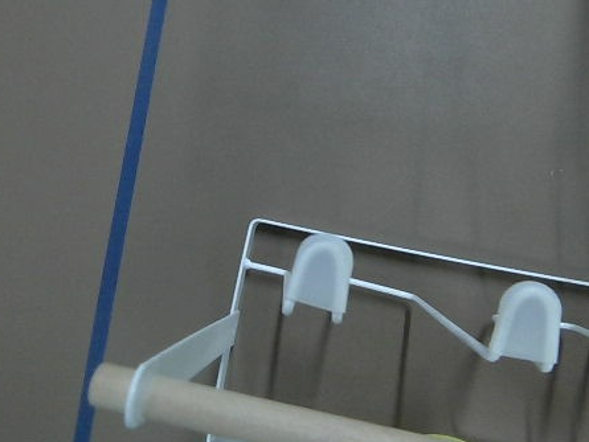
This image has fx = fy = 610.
camera to the surface at 125,5 distance pls
Report lengths in centimetres.
About 38.1 centimeters
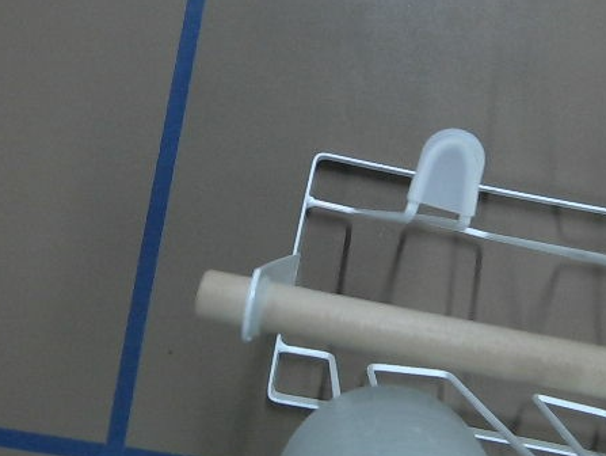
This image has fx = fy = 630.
camera to the surface at 156,339 distance pls
Report lengths in centimetres.
About 34.7 centimeters
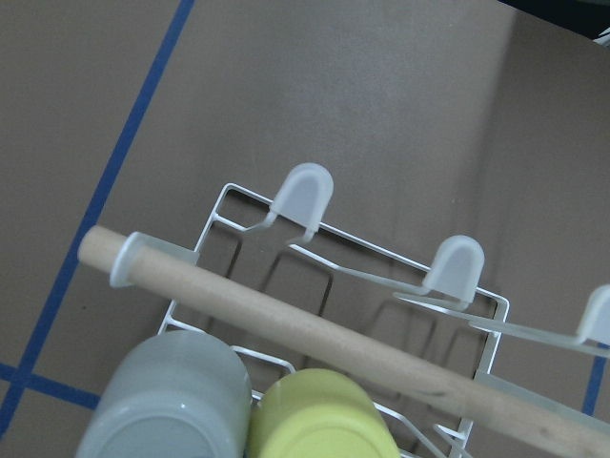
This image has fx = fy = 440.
camera to the surface at 132,323 distance pls
Report lengths in centimetres.
About 30.9 centimeters
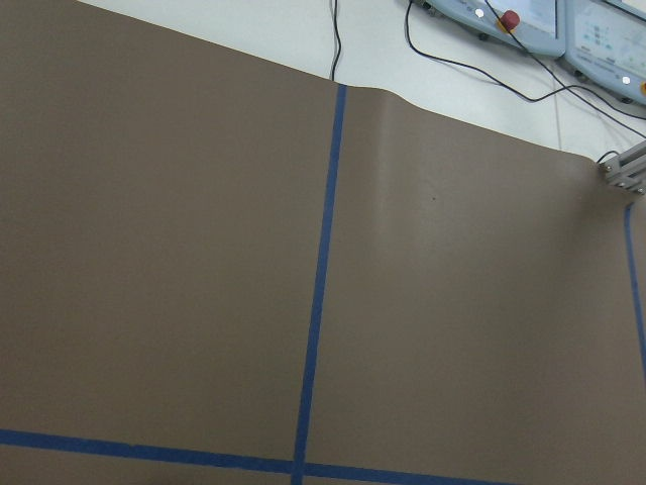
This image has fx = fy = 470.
camera to the surface at 287,38 distance pls
Report lengths in centimetres.
About 66.3 centimeters
